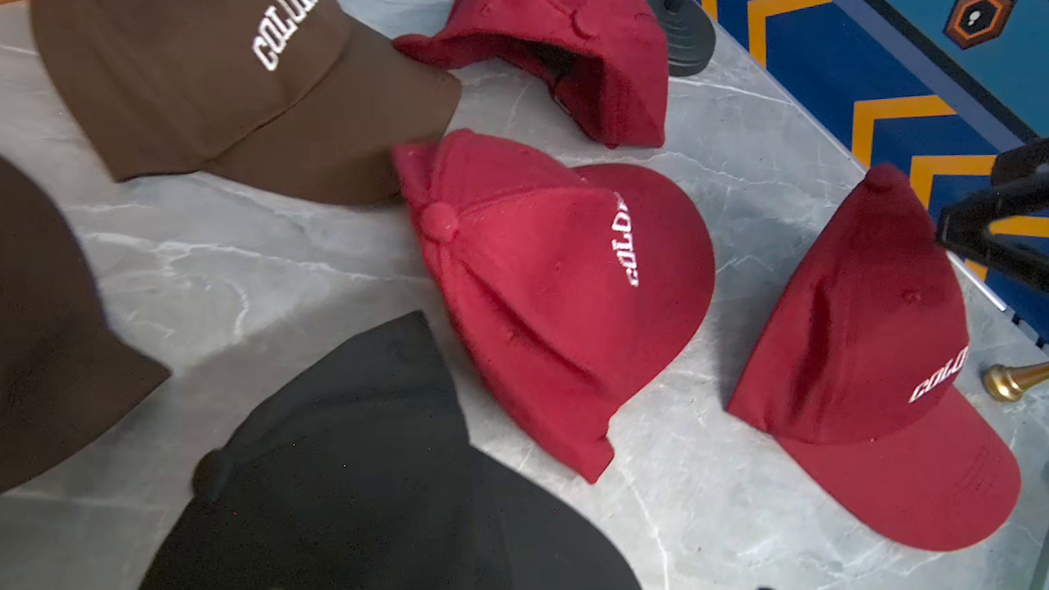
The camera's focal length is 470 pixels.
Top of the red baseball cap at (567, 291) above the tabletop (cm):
11.0
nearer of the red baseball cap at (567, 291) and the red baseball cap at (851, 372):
red baseball cap at (567, 291)
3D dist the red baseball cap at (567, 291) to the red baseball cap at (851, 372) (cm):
19.0
